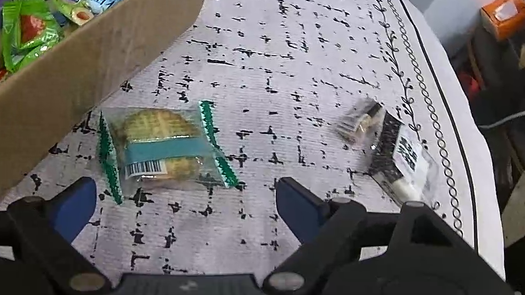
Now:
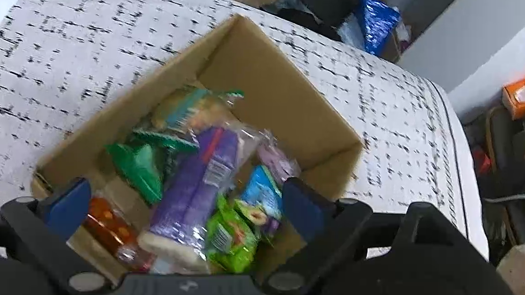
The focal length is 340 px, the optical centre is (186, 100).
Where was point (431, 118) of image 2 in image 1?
[378, 1]
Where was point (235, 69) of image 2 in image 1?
out of view
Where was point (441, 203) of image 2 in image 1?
[408, 88]
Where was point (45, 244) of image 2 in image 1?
on the gripper
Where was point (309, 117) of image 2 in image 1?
out of view
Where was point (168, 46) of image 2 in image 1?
out of view
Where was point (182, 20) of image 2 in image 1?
out of view
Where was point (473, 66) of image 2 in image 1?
out of view
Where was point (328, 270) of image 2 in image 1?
on the gripper
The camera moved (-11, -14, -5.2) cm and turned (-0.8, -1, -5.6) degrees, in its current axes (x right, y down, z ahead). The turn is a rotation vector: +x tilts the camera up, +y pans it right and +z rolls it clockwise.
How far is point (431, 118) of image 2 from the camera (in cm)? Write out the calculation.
Same point in image 1: (378, 1)
Lens distortion: too large to triangulate
Estimated depth ≈ 43.0 cm
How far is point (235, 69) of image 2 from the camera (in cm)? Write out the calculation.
Same point in image 1: out of view, so can't triangulate
Estimated depth ≈ 30.2 cm
